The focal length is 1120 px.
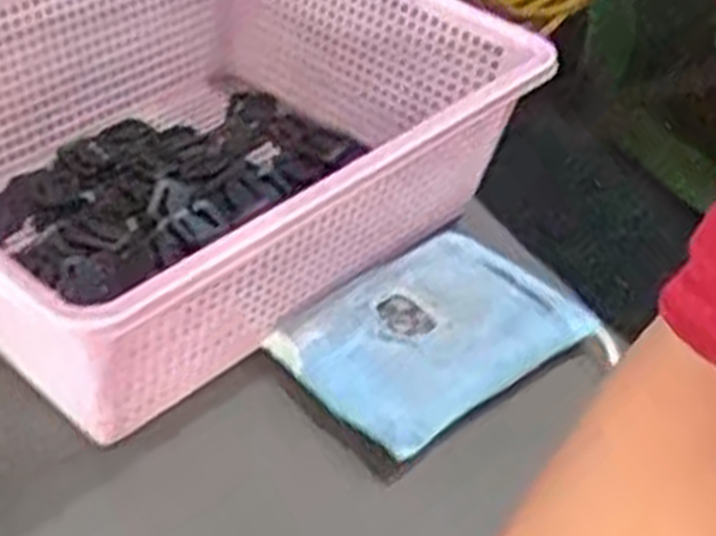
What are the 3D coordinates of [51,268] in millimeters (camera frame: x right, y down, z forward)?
(-194, 1, 698)

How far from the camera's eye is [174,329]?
1.809ft

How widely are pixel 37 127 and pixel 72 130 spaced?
30 millimetres

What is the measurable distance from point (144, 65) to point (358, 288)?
11.44 inches

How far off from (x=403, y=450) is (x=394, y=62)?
0.344 metres

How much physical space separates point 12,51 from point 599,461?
55.7cm

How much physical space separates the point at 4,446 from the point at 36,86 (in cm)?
29.8

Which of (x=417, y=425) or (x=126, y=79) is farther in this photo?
(x=126, y=79)

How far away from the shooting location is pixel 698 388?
33.6cm

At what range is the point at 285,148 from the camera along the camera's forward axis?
0.825 m

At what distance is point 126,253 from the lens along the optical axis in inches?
28.28

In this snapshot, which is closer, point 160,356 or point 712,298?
point 712,298

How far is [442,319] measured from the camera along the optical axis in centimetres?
66.4

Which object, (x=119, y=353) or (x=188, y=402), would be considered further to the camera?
(x=188, y=402)

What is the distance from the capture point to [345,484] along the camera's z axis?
588mm

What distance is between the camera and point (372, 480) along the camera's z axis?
591mm

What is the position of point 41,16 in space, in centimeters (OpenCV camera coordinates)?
(-22.1, -17.7, 76.5)

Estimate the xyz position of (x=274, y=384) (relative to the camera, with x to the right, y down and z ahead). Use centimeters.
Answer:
(-4.7, 6.6, 63.6)

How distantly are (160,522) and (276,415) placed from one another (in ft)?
0.298

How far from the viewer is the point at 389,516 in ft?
1.902

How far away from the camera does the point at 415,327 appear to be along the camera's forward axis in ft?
2.158

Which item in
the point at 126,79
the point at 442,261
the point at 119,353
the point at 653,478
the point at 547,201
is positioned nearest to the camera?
the point at 653,478

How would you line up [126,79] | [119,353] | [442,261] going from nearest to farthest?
[119,353]
[442,261]
[126,79]
